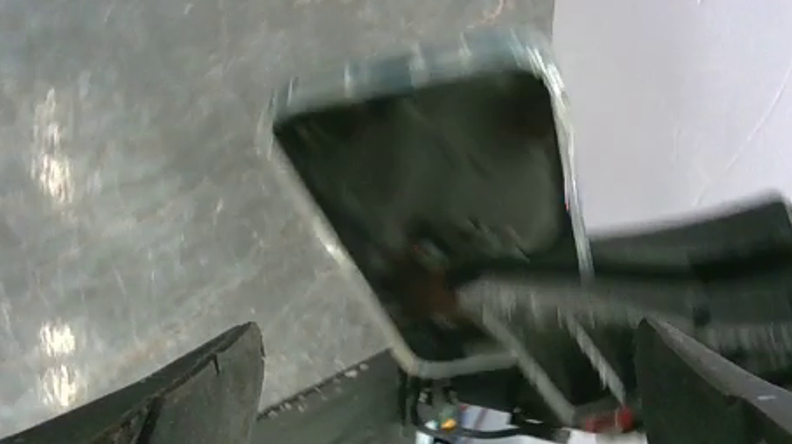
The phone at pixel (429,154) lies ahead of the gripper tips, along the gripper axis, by 0.044 meters.
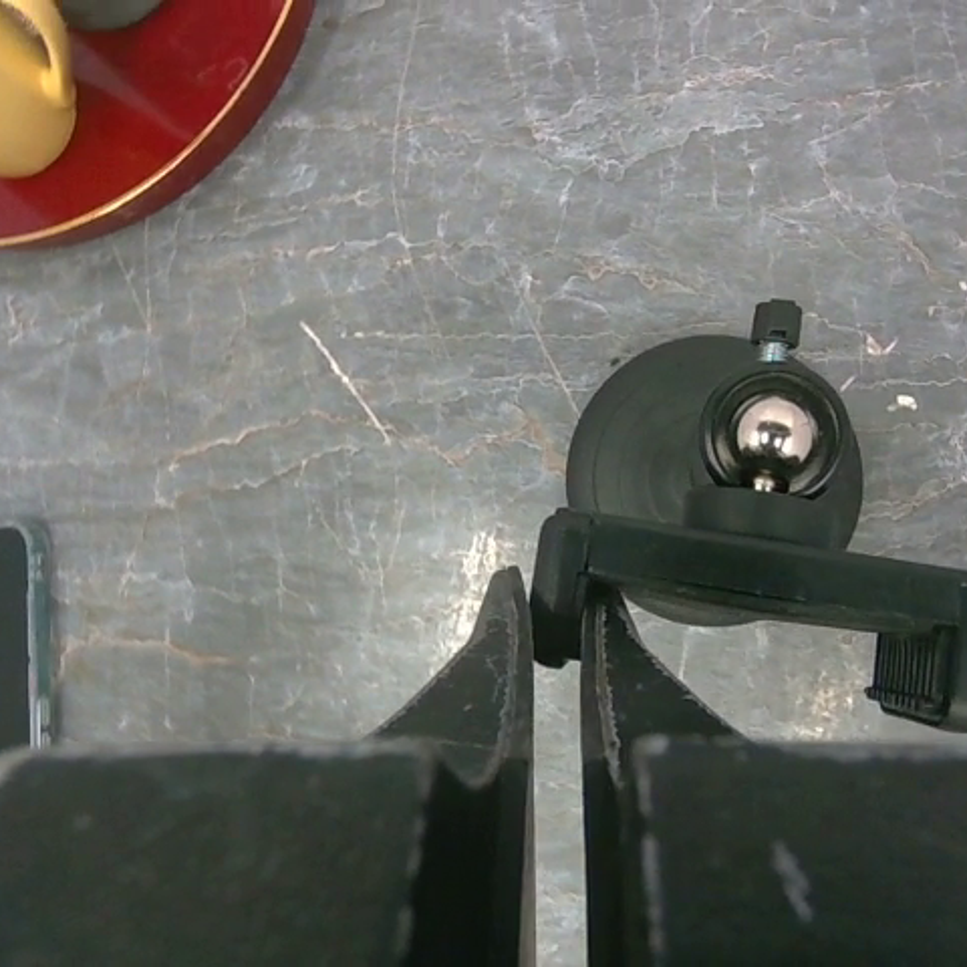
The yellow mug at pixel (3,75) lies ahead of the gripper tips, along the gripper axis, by 0.258 meters.
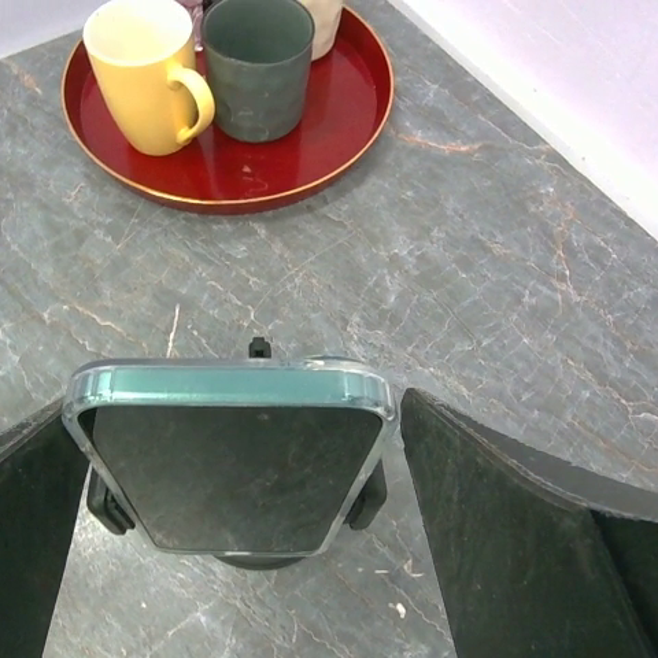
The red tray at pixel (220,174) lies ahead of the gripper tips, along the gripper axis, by 0.324 meters.
